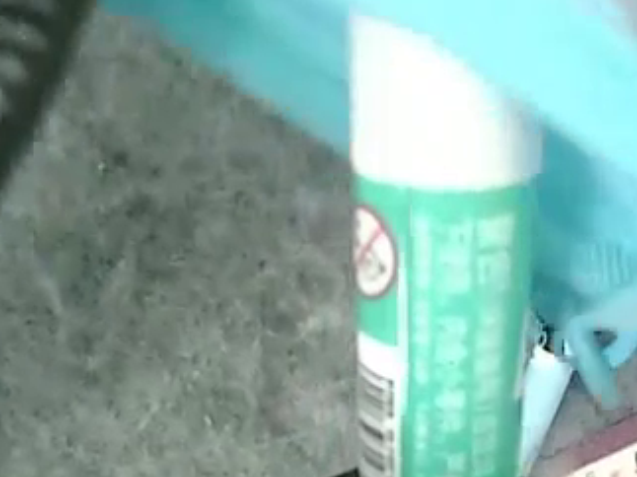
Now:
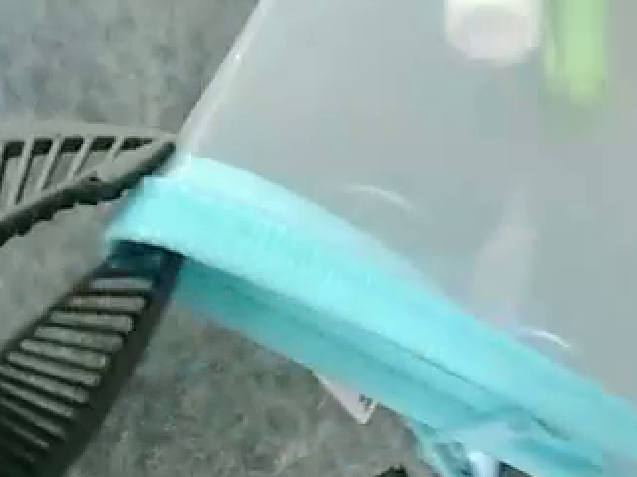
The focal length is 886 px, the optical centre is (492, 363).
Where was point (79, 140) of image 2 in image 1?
moved
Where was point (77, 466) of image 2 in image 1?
[61, 288]
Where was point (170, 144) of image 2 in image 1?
moved
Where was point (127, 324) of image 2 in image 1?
moved
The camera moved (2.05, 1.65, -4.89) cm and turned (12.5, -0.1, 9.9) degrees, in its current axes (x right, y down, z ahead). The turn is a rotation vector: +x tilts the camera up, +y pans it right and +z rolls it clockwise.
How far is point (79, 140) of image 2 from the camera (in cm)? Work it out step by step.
Same point in image 1: it moved, so can't triangulate
Depth ≈ 14.8 cm
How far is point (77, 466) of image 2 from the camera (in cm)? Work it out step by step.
Same point in image 1: (61, 288)
Lens distortion: small
Without the rotation = (61, 288) rotated by (-12.5, 0.1, -9.9) degrees = (67, 558)
Parallax in y = 558 − 466 = 92 px
Pixels from centre = 558 − 363 = 195 px
Depth = (focal length × move down − pixels from centre × move ahead) / parallax = (886 × 1.65 − 195 × (-4.89)) / 92 = (1461.9 − (-953.55)) / 92 = 2415.45 / 92 = 26.3 cm
